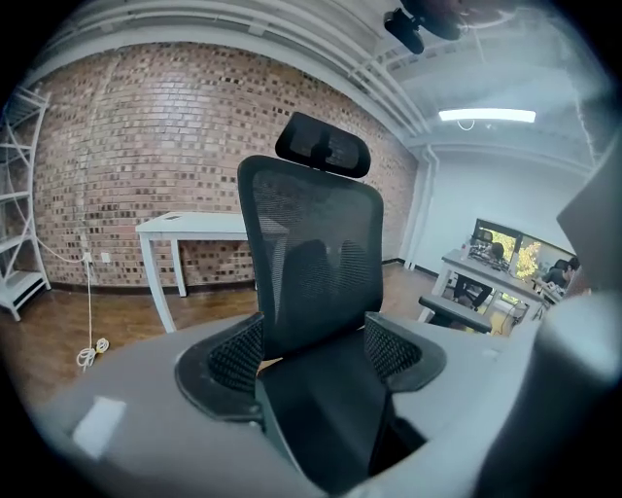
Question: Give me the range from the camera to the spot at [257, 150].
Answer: 109.1 cm

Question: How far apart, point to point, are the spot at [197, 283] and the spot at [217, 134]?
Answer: 131.4 cm

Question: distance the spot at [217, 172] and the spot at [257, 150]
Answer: 38.5 cm

